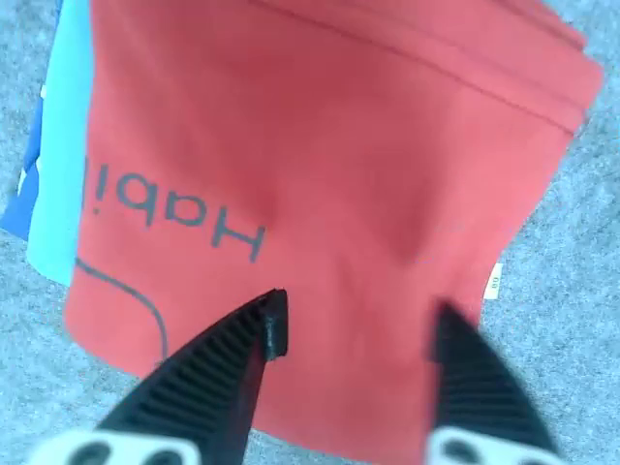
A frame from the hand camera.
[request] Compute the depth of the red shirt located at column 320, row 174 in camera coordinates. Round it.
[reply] 0.16 m.
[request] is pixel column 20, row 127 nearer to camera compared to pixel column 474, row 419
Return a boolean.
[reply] False
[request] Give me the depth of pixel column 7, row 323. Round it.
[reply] 0.22 m.
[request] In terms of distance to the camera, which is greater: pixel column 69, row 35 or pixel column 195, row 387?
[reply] Pixel column 69, row 35.
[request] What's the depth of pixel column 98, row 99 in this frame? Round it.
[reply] 0.15 m.
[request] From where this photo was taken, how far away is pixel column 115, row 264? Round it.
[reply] 0.17 m.
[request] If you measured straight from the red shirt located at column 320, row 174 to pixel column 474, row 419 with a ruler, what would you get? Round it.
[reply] 0.10 m.
